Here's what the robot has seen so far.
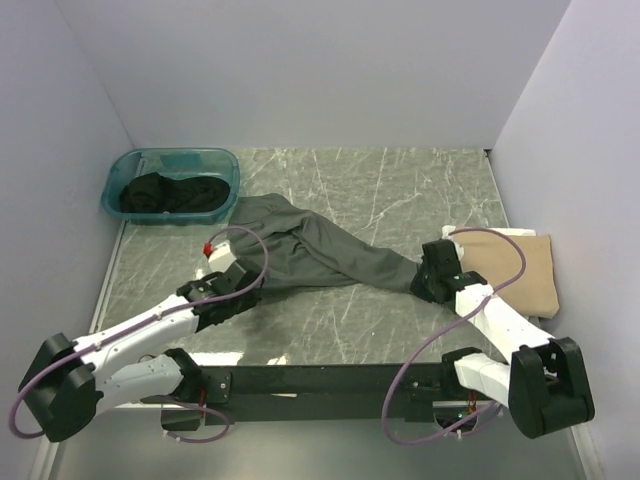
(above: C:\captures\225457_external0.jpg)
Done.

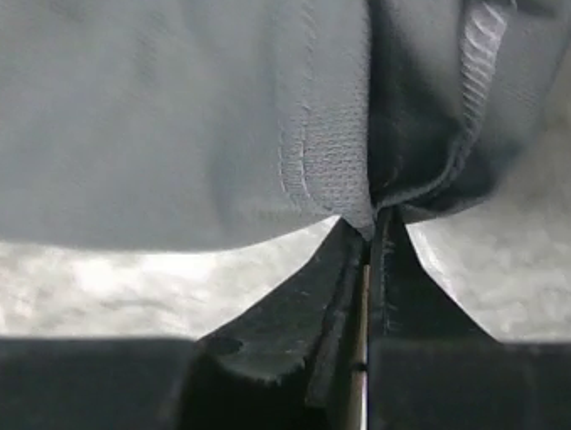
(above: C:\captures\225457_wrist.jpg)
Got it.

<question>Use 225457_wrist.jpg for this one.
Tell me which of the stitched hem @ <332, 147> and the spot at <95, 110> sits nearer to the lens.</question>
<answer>The stitched hem @ <332, 147></answer>
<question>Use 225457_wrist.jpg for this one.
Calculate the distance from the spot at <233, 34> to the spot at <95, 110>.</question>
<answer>4.7 cm</answer>
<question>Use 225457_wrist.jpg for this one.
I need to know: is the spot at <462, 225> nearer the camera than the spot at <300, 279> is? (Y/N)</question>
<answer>N</answer>
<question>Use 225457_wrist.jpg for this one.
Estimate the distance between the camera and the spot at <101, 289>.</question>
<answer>22.1 cm</answer>
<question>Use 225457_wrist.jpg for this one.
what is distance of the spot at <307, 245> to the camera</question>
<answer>18.1 cm</answer>
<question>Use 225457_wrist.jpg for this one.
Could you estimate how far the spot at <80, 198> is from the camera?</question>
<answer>19.7 cm</answer>
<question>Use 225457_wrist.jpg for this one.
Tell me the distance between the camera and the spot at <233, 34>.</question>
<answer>15.8 cm</answer>
